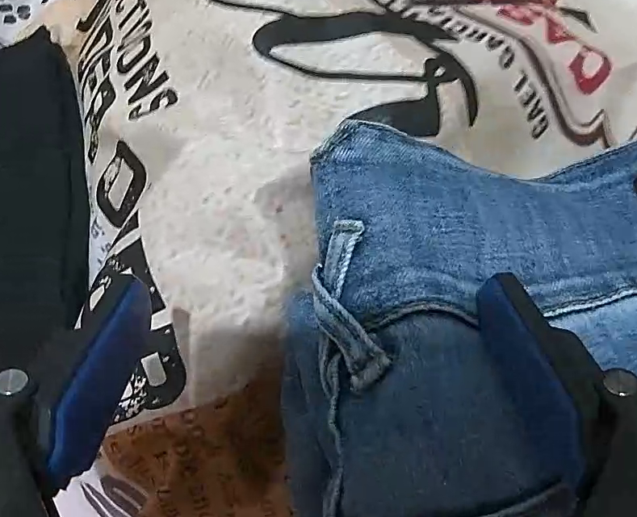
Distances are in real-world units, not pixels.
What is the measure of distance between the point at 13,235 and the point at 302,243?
168 mm

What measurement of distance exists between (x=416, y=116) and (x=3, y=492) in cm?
17.2

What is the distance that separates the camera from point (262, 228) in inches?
6.30

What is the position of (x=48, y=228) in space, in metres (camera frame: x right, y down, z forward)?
(-0.135, -0.009, 0.222)

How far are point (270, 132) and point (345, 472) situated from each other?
0.12 m

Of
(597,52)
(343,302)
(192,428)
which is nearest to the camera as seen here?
(343,302)

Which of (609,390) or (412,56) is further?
(412,56)

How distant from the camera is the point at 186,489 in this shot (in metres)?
0.15

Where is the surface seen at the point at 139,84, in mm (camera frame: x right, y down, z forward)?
(-82, -77, 205)

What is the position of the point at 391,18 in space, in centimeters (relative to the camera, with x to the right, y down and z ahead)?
(3.2, -10.1, 19.2)

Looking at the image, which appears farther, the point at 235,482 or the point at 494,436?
the point at 235,482

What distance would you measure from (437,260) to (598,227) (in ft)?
0.21

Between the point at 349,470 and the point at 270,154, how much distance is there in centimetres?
10.7

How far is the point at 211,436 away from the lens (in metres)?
0.15

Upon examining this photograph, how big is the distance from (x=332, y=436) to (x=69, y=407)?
61 millimetres

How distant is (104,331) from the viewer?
3.59 inches

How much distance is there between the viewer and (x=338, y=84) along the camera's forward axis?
178 millimetres

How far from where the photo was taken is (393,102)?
6.96 inches

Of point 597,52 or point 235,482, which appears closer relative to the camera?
point 235,482

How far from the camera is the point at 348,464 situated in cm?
10.5

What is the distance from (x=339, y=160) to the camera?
0.15 meters

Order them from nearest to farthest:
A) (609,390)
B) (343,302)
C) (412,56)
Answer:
(609,390) → (343,302) → (412,56)

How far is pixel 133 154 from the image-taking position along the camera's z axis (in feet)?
0.62
